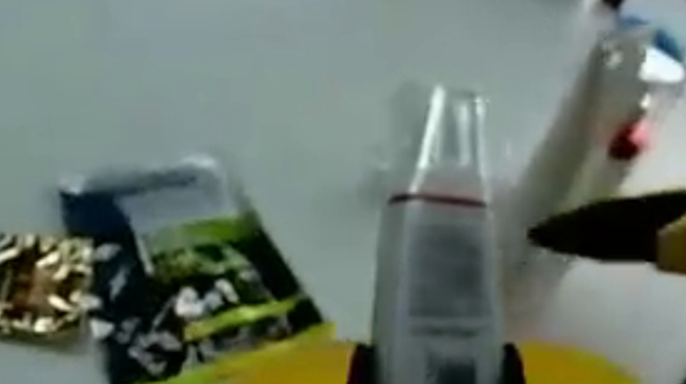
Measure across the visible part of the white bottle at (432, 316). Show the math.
Physical size ≈ 2.6 cm
Opposite edges: (375, 316), (500, 316)
Size in the image = 500 − 375 = 125 px
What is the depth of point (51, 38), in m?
0.39
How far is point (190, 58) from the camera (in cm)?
43.4
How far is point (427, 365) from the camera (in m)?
0.10
